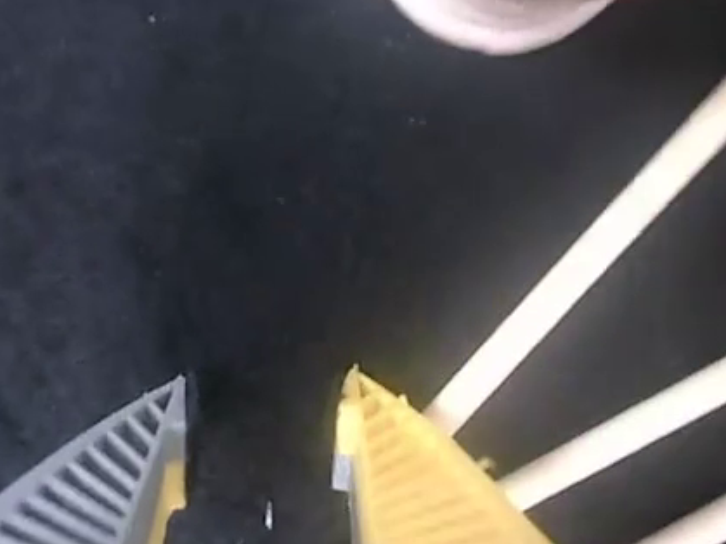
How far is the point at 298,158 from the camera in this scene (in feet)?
0.420

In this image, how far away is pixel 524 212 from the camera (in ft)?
0.431

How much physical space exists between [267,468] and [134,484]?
0.164 ft

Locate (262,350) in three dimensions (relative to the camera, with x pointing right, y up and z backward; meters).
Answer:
(-0.017, -0.014, -0.137)

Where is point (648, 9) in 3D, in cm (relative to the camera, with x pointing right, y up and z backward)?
(4.3, 4.0, -12.4)

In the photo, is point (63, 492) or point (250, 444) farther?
point (250, 444)

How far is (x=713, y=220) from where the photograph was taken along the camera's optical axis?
131 millimetres

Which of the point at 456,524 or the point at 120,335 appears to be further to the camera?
the point at 120,335

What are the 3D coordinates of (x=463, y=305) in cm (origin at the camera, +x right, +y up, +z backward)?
(1.7, -0.6, -13.5)

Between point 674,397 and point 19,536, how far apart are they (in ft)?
0.333

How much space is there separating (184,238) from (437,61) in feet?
0.165

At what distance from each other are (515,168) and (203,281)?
0.055m

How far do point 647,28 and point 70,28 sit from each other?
89 millimetres

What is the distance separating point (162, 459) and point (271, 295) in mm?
38

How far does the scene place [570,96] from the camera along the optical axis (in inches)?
4.98

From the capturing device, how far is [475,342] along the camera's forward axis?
0.137 metres

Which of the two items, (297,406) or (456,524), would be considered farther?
(297,406)

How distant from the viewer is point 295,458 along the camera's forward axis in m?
0.142

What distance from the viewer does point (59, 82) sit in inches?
4.85

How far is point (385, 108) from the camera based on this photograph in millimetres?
126

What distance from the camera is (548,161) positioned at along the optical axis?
129 mm
